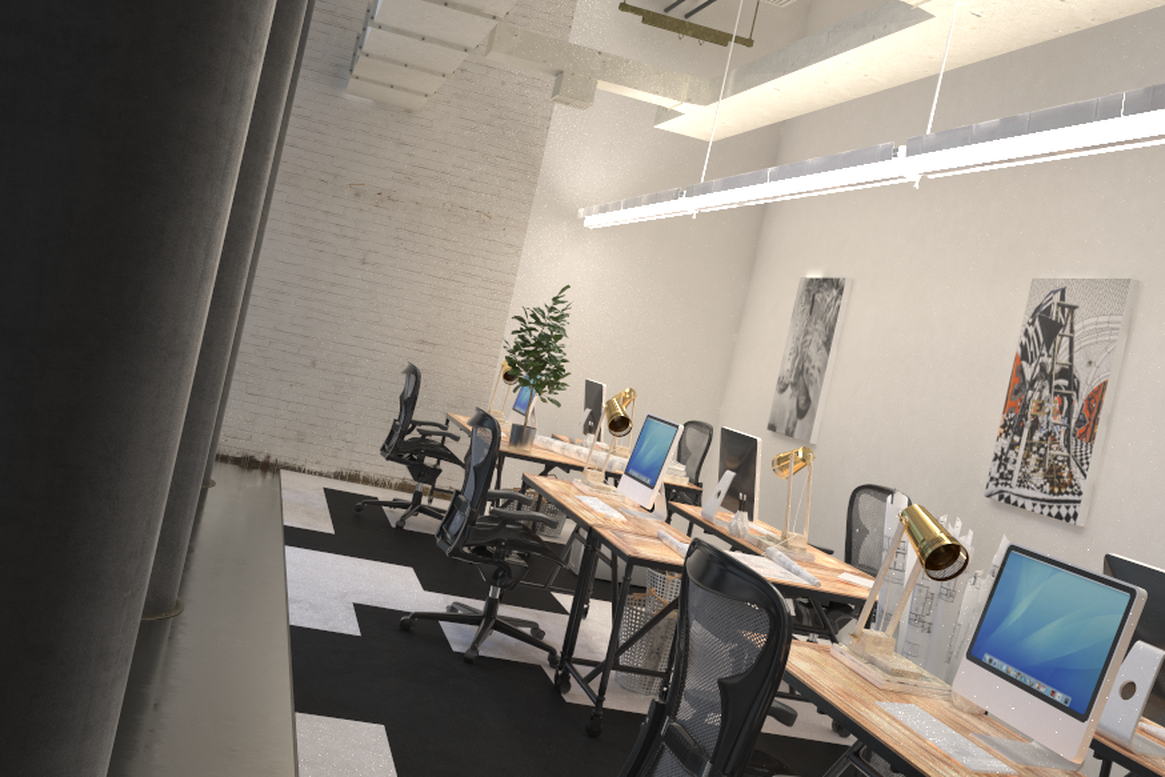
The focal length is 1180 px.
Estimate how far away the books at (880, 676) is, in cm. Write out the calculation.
Endpoints: (830, 653), (949, 692)
True span ~ 36.4 cm
Span in the image = sqrt((949 - 830)**2 + (692 - 653)**2) = 125 px
Distance from the camera = focal length * true span / span in the image = 1180 * 36.4 / 125 = 343.6 cm
